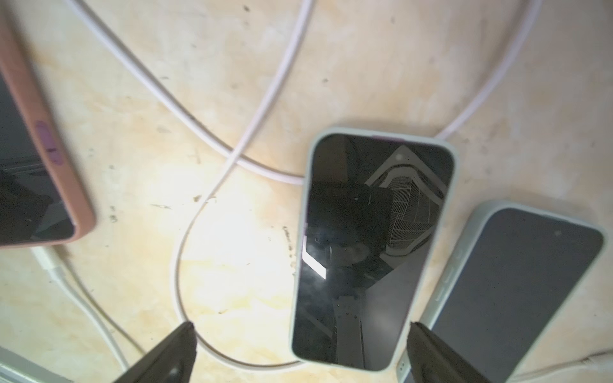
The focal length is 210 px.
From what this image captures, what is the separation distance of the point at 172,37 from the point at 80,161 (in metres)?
0.086

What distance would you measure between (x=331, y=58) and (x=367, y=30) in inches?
0.79

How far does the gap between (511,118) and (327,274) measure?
12.7 centimetres

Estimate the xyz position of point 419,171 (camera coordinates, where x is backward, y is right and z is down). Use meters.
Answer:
(-0.114, 0.061, -0.015)

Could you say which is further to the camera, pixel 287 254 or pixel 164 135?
pixel 287 254

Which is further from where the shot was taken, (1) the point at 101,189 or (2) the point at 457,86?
(1) the point at 101,189

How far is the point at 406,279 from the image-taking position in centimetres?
13.5

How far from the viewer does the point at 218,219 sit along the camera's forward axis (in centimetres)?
13.4

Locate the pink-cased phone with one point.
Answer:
(36, 172)

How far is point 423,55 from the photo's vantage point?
0.341 ft

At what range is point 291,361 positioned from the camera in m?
0.173

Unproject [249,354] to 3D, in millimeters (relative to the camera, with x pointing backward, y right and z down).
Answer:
(-171, -43, 113)

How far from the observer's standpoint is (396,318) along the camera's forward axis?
0.146m

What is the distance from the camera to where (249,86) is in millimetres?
110

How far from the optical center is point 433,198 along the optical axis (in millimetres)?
118

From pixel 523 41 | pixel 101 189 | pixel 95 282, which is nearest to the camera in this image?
pixel 523 41

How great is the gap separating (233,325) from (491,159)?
0.641 feet

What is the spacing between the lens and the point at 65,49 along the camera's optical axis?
106 millimetres
